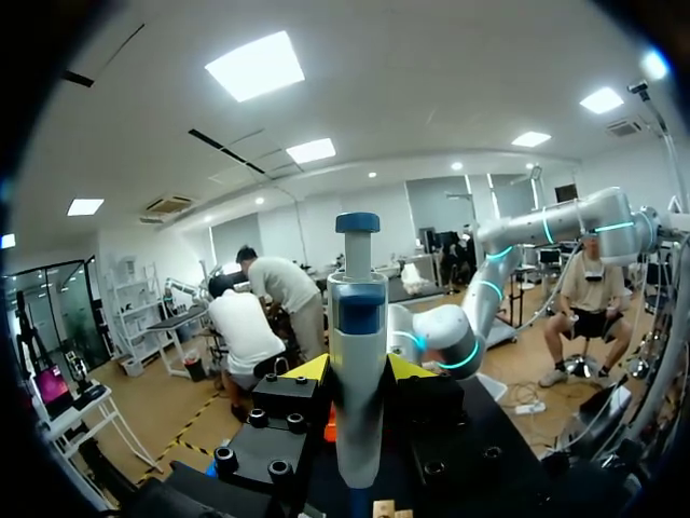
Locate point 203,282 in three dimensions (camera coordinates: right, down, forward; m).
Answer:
(-2.293, 0.190, 2.894)

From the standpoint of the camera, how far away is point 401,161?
3609 millimetres

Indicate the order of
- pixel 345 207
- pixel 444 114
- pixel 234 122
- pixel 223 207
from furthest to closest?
pixel 345 207 → pixel 223 207 → pixel 444 114 → pixel 234 122

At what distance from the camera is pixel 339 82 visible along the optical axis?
1456 millimetres

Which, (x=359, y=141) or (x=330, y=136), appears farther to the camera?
(x=359, y=141)

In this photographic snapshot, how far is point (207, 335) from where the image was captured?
172.0 centimetres

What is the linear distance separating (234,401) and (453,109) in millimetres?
3816

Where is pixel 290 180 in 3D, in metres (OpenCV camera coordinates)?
(-1.125, -1.530, 3.635)

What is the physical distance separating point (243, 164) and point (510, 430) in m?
3.502

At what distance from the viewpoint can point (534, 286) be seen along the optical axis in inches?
129.51

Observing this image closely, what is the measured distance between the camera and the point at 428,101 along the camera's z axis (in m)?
1.891

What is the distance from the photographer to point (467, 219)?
5228 millimetres

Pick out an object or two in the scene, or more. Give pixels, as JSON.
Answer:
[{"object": "pipette", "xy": [357, 319]}]

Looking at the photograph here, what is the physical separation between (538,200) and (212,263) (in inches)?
368.84

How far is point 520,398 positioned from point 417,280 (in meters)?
1.449

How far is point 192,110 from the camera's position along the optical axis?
45.39 inches

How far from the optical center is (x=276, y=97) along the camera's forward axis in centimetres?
146.6

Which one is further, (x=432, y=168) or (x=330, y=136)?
(x=432, y=168)
